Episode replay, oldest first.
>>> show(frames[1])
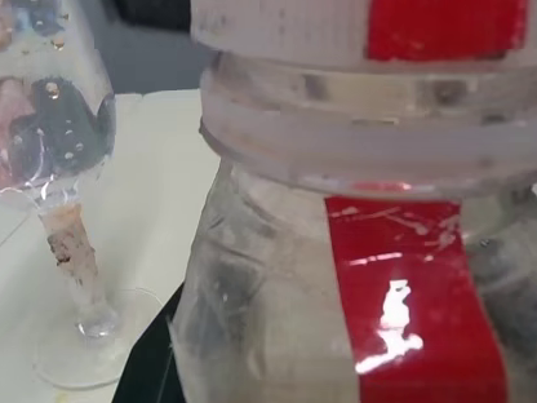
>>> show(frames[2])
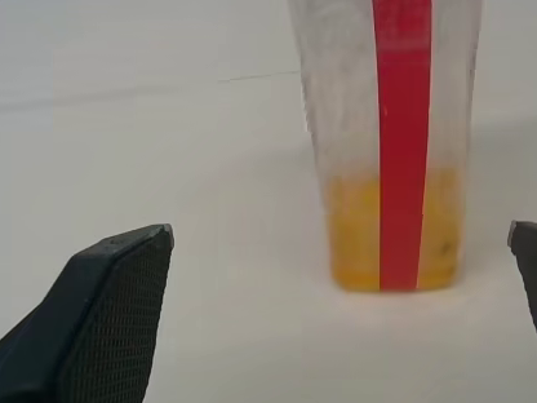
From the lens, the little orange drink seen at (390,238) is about 153 millimetres away.
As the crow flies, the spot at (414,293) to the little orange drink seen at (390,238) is 20 millimetres.
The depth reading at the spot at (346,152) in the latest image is 142 millimetres.
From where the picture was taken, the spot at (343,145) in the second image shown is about 142 millimetres away.
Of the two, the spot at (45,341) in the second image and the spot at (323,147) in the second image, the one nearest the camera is the spot at (45,341) in the second image.
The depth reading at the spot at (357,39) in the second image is 124 millimetres.
